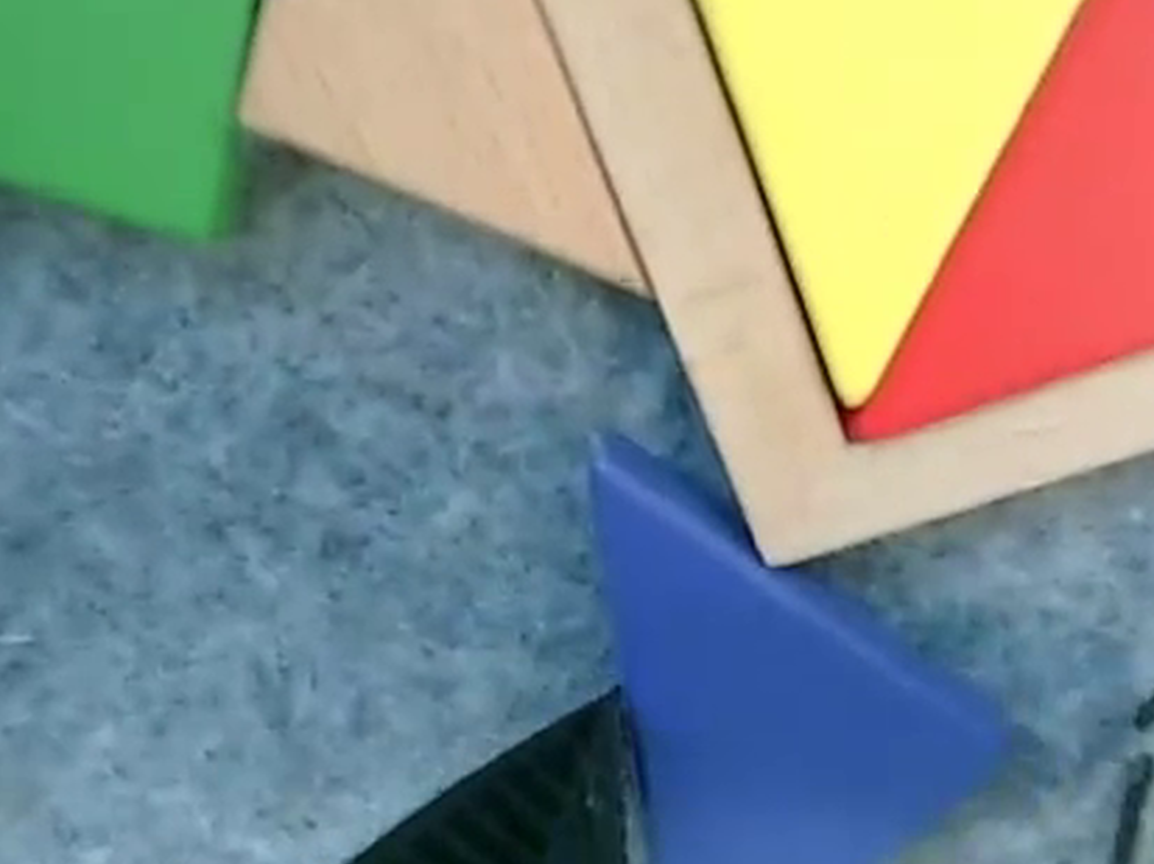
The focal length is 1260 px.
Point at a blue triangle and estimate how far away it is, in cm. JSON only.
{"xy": [806, 747], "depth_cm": 11.8}
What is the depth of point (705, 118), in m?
0.092
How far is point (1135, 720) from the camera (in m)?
0.124
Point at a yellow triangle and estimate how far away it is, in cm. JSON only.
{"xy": [884, 18], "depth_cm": 8.7}
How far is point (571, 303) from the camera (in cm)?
10.8
